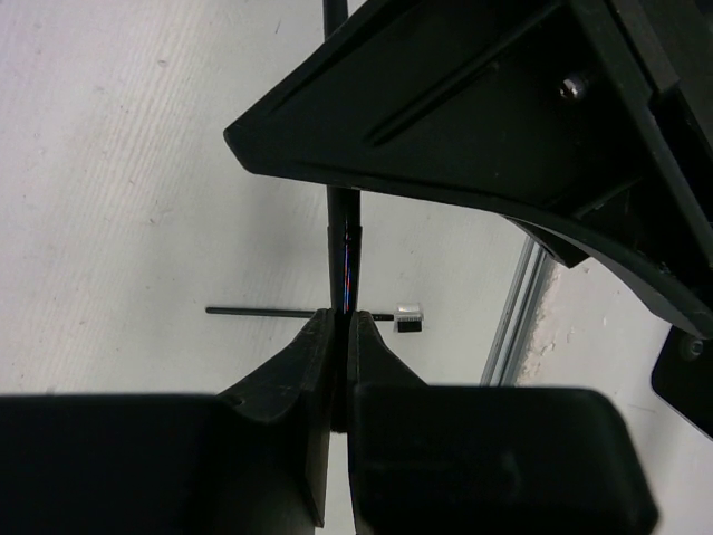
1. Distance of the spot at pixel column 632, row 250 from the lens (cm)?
9.8 centimeters
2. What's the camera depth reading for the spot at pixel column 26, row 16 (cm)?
24.7 centimeters
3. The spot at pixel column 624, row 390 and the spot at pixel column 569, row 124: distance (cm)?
49.0 centimeters
